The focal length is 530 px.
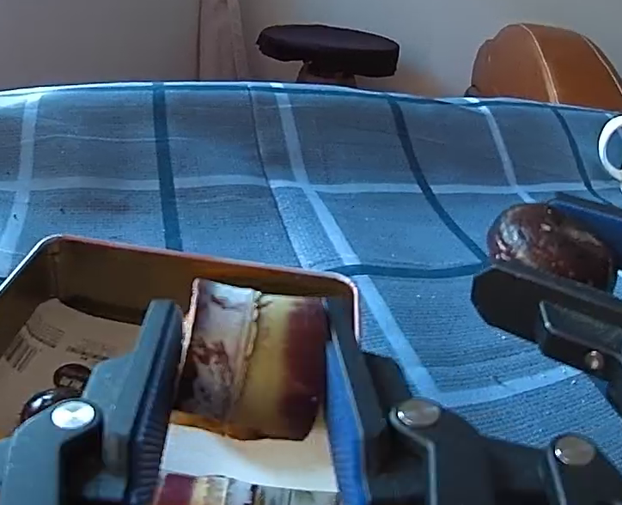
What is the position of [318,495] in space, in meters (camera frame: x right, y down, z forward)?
(0.005, 0.093, 0.186)

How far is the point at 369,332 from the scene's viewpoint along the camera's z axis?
0.27m

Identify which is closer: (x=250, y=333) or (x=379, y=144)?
(x=250, y=333)

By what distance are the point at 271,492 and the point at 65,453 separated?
0.13 metres

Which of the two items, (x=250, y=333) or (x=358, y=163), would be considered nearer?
(x=250, y=333)

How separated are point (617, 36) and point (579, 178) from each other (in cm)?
228.0

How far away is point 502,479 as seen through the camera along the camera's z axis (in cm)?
7.5

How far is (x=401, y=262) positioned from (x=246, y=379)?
245 mm

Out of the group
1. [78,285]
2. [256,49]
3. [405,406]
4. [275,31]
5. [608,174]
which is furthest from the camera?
[256,49]

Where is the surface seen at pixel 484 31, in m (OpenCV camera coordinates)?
(0.871, -1.039, 2.300)

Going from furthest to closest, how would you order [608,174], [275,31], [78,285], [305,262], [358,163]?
[275,31], [608,174], [358,163], [305,262], [78,285]

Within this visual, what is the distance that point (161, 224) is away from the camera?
33.8 cm

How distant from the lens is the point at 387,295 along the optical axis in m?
0.30

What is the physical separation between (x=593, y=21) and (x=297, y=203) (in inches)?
98.47

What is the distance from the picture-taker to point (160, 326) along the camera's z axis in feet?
0.34

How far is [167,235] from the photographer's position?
0.33 meters

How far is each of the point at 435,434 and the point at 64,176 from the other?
33.7 centimetres

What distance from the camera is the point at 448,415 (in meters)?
0.09

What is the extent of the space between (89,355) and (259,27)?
2.57 meters

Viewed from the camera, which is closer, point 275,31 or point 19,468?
point 19,468

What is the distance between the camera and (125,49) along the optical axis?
1.75 m

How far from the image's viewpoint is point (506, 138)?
0.49m

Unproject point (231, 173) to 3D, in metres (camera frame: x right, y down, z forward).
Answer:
(-0.059, -0.058, 0.382)
